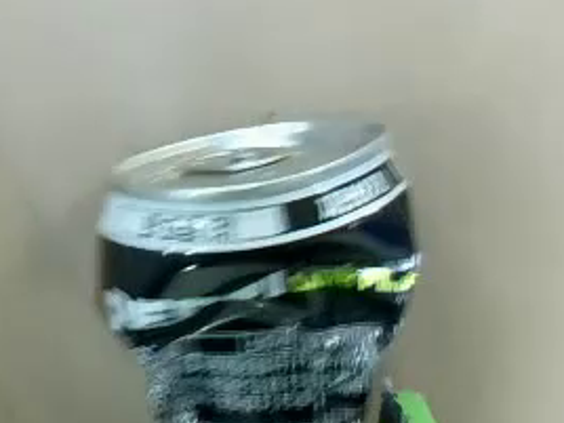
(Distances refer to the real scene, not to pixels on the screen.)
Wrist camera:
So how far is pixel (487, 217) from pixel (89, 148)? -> 0.10 m.
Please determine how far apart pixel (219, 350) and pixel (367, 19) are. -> 0.08 m.
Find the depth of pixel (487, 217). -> 0.18 m.
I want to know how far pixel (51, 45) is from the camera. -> 0.16 m.
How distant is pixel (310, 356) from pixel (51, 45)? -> 0.09 m.
